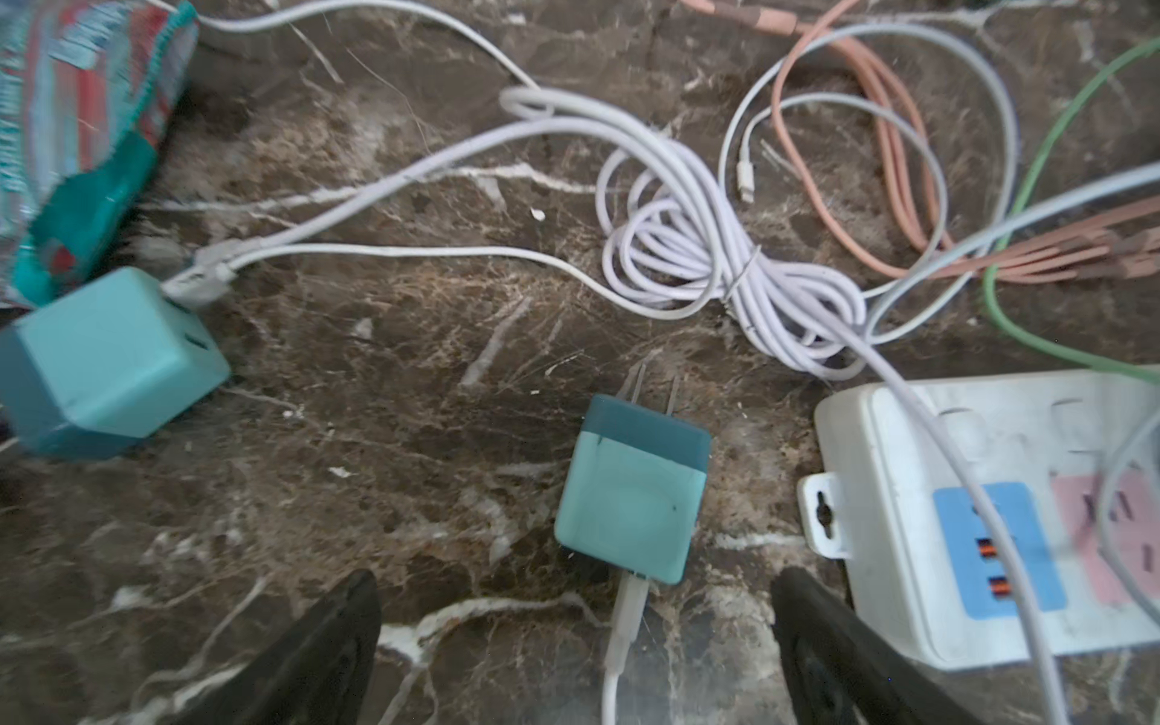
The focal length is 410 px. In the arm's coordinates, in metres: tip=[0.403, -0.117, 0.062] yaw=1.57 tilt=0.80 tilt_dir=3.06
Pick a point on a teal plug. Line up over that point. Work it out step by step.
Teal plug: pixel (629, 496)
Going straight down, the gripper lands at: (559, 570)
Gap right in the picture ≈ 0.019 m
Gap up in the picture ≈ 0.021 m
Picture right, in the arm's axes = (cos(yaw), sin(yaw)) = (cos(1.57), sin(1.57)) = (0.001, 1.000)
Picture up, in the arm's axes = (-sin(yaw), cos(yaw)) = (-1.000, 0.001)
Move = gap right × picture right + gap up × picture up = 0.019 × (0.001, 1.000) + 0.021 × (-1.000, 0.001) = (-0.021, 0.019) m
New position = tip + move = (0.403, -0.117) + (-0.021, 0.019) = (0.382, -0.098) m
Length of the move = √((-0.021)² + 0.019²) = 0.028 m
Lined up before moving (within 0.02 m)? 0.028 ≥ 0.02, so no
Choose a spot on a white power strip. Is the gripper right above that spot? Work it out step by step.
White power strip: pixel (909, 428)
Going straight down, the gripper lands at: (559, 570)
Gap right in the picture ≈ 0.110 m
Gap up in the picture ≈ 0.040 m
Picture right, in the arm's axes = (cos(yaw), sin(yaw)) = (cos(1.57), sin(1.57)) = (0.001, 1.000)
Picture up, in the arm's axes = (-sin(yaw), cos(yaw)) = (-1.000, 0.001)
Move = gap right × picture right + gap up × picture up = 0.110 × (0.001, 1.000) + 0.040 × (-1.000, 0.001) = (-0.040, 0.110) m
New position = tip + move = (0.403, -0.117) + (-0.040, 0.110) = (0.363, -0.007) m
Length of the move = √((-0.040)² + 0.110²) = 0.117 m
Lined up (within 0.02 m)? 0.117 ≥ 0.02, so no
